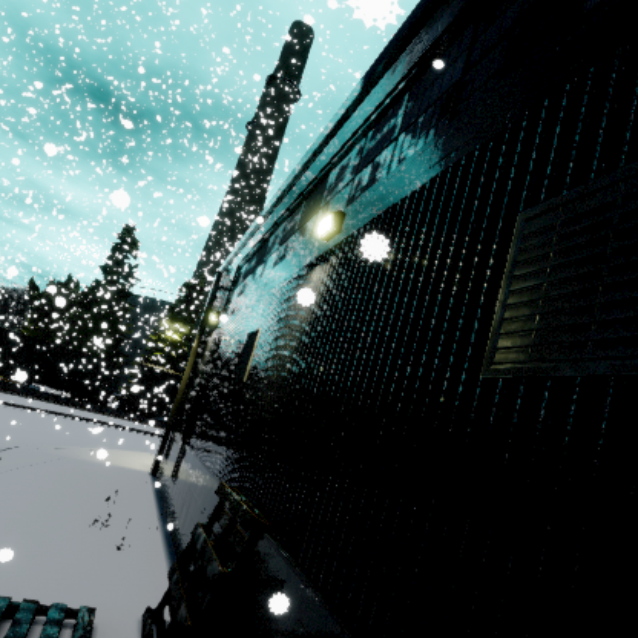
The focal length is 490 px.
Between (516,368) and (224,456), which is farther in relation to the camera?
(224,456)

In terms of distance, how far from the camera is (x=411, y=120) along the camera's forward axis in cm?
573

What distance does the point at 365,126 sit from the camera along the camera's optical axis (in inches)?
282

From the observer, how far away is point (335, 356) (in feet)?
16.2

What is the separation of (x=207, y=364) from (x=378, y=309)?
1046 cm

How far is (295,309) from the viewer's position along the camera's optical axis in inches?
279

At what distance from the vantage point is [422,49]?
5773 mm

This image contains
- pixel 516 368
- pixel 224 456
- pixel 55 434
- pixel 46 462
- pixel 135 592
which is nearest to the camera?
pixel 516 368

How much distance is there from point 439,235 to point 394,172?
5.47ft

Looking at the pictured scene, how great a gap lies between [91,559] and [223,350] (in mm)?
5554

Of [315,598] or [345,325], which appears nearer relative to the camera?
[315,598]

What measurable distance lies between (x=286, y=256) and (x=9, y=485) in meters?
7.98

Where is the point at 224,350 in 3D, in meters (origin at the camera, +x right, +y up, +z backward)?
(-2.24, -0.78, -11.97)

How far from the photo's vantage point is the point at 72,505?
10637mm

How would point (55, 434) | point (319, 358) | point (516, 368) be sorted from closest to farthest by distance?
point (516, 368) → point (319, 358) → point (55, 434)

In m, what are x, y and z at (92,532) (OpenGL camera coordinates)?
(-4.22, -4.03, -9.10)

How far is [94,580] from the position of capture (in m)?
6.97

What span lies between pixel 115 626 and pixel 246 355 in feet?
15.4

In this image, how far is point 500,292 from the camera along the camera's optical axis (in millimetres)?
2766

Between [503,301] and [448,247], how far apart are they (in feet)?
3.20

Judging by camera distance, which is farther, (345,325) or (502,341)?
(345,325)

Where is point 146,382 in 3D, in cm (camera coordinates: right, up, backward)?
(-1586, -600, -4602)

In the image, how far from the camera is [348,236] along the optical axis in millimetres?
5902
